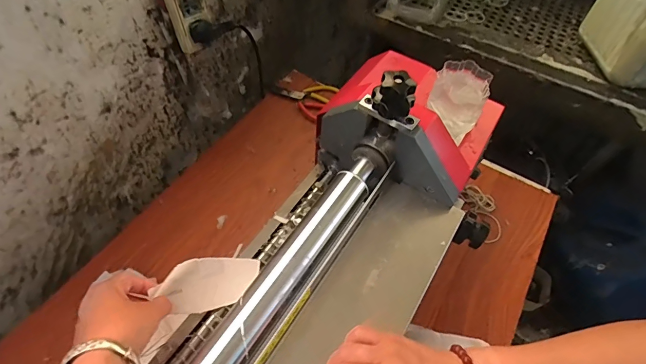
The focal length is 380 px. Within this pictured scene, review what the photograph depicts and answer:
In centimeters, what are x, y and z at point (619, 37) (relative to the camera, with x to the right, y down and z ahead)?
(56.1, -27.4, 72.1)

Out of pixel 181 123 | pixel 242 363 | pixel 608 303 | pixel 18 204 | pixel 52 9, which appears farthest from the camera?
pixel 608 303

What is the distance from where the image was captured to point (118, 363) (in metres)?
0.294

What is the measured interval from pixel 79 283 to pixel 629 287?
4.023 feet

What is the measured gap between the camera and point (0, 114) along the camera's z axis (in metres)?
0.483

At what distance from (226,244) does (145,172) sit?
0.904ft

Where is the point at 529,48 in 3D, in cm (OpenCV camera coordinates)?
(45.1, -29.2, 82.9)

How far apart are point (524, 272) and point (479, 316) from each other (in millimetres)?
115

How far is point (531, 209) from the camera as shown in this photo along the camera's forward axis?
68.5 cm

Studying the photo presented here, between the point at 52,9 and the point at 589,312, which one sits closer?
the point at 52,9

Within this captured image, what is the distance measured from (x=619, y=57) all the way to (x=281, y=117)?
2.181 feet

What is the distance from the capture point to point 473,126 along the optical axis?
21.62 inches

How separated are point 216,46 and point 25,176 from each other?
1.378 feet

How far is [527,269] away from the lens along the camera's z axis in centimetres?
63.0

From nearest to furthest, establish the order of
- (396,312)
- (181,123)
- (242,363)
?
(242,363) < (396,312) < (181,123)

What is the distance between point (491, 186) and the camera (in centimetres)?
71.1

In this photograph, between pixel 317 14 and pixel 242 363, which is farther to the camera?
pixel 317 14

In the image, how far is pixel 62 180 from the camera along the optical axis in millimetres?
613

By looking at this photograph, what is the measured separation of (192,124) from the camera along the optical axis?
0.808 meters

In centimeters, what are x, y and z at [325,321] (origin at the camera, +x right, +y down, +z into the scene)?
(0.2, 14.5, 39.5)

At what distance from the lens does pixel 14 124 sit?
0.504 m

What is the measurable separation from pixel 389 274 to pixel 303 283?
102 millimetres
